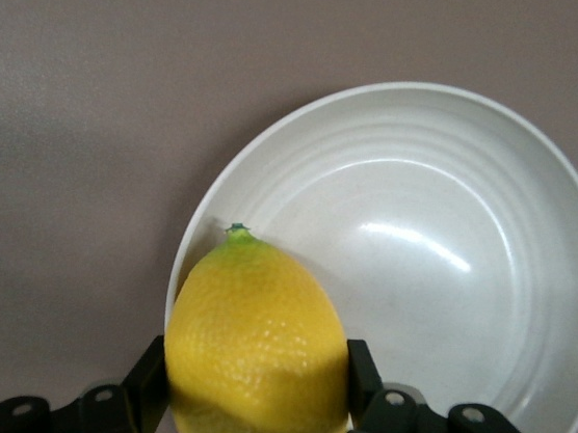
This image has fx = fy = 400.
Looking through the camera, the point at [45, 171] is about 15.8 centimeters away.
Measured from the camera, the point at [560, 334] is 19.5 centimeters away.
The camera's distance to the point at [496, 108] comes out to 17.7 centimeters.
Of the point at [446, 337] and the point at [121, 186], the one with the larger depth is the point at [446, 337].
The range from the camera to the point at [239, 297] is 12.5 centimeters.
